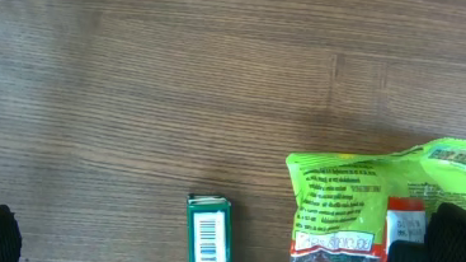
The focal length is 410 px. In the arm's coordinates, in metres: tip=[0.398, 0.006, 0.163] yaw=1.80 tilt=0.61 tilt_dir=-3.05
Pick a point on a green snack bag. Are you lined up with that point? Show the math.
Green snack bag: at (344, 183)
Going straight down, the gripper lands at: (198, 171)
Offset right in the picture ≈ 0.084 m
Offset up in the picture ≈ -0.004 m
Picture right, in the arm's axes = (cos(yaw), sin(yaw)) = (cos(1.80), sin(1.80)) = (-0.227, 0.974)
Picture up, in the arm's axes = (-sin(yaw), cos(yaw)) = (-0.974, -0.227)
Move = offset right × picture right + offset up × picture up = 0.084 × (-0.227, 0.974) + (-0.004) × (-0.974, -0.227) = (-0.015, 0.083) m
New position = tip + move = (0.398, 0.006) + (-0.015, 0.083) = (0.383, 0.089) m
Length of the move = √((-0.015)² + 0.083²) = 0.084 m
Lined up (within 0.02 m)? 0.084 ≥ 0.02, so no
